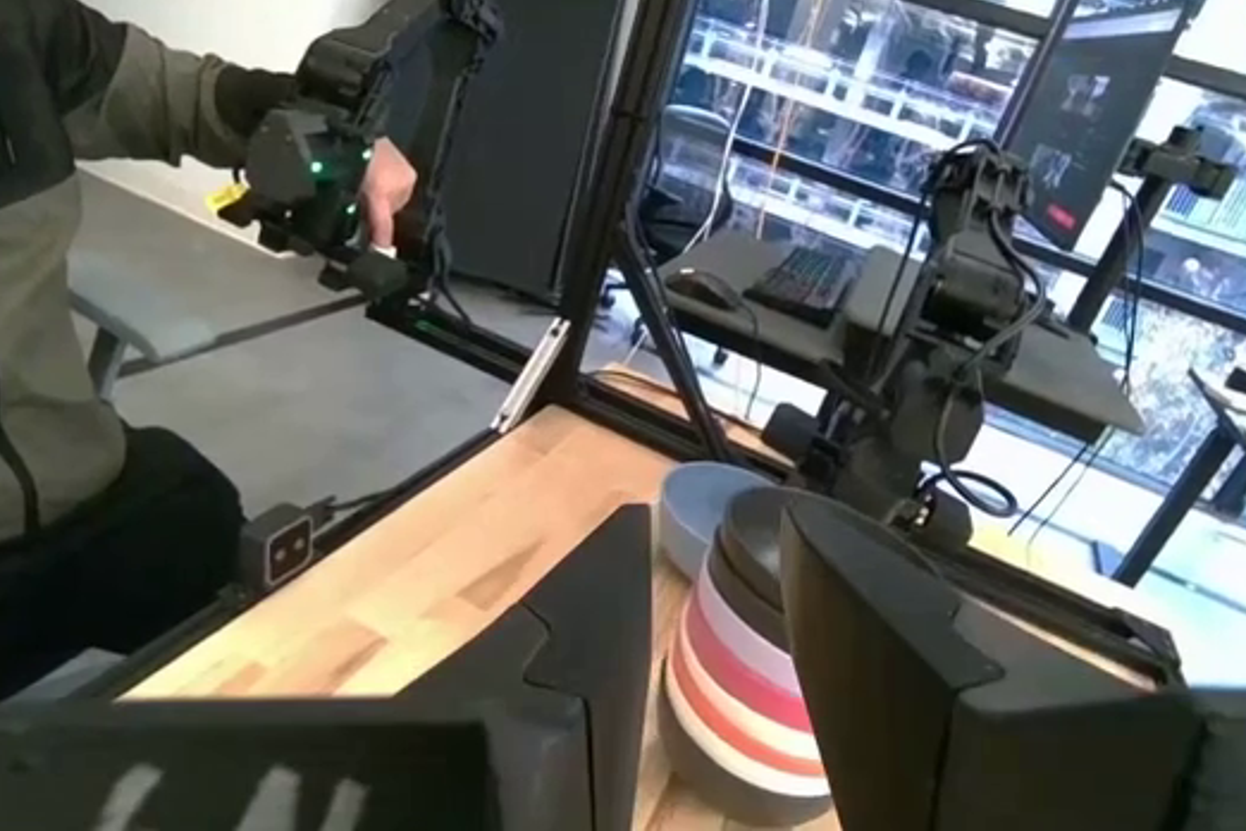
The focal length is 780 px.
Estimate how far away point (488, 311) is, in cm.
323.9
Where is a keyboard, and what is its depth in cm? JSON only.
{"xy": [805, 285], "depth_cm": 142.2}
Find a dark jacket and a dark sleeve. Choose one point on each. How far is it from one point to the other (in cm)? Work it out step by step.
Dark jacket: pixel (25, 87), depth ≈ 66.8 cm
Dark sleeve: pixel (156, 103), depth ≈ 74.8 cm
Difference in the image plane ≈ 6.5 cm
Depth difference = 74.8 - 66.8 = 8.0 cm
Total distance = √(difference in the image plane² + depth difference²) = √(6.5² + 8.0²) = 10.3 cm
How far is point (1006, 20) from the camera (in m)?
3.230
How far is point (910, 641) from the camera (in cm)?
6.6
